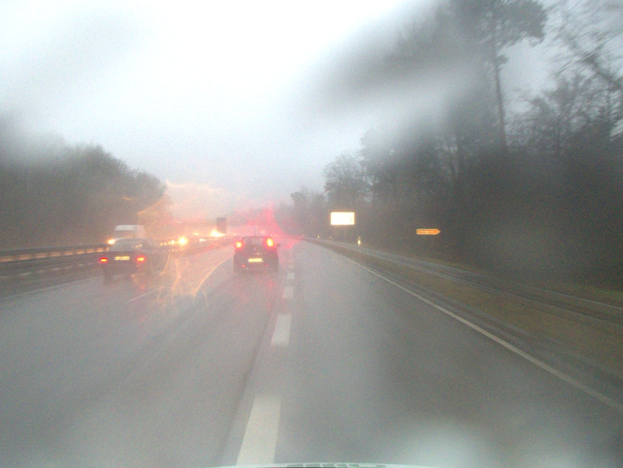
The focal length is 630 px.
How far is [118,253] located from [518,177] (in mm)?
18681

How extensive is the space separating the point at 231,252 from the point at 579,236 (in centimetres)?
1383

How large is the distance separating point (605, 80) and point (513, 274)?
7605 millimetres

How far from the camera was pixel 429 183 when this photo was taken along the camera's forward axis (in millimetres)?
42998

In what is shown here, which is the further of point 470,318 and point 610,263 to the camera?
point 610,263

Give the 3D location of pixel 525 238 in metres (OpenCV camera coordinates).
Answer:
(9.22, 0.17, 27.28)

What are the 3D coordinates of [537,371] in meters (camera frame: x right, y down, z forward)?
(2.59, 1.50, 7.25)

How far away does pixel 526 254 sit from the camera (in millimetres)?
26697

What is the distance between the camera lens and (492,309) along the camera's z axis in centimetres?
1247

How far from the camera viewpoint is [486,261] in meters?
32.7

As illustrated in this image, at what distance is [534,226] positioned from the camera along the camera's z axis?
2714 cm

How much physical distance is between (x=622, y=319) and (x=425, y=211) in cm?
3617

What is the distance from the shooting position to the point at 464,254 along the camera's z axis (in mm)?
35994

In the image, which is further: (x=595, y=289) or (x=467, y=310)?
(x=595, y=289)

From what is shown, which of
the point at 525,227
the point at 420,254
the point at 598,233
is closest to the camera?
the point at 598,233

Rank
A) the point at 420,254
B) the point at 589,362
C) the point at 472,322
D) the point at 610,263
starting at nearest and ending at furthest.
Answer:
the point at 589,362 → the point at 472,322 → the point at 610,263 → the point at 420,254

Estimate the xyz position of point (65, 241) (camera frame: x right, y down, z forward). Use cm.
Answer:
(-764, 21, 1948)

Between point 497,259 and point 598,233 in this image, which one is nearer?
point 598,233

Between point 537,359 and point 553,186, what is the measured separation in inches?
820

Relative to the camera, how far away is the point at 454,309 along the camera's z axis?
13206 millimetres

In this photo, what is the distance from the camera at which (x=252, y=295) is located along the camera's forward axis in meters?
22.3

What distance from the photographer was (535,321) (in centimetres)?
1108

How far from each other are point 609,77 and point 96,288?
1719cm
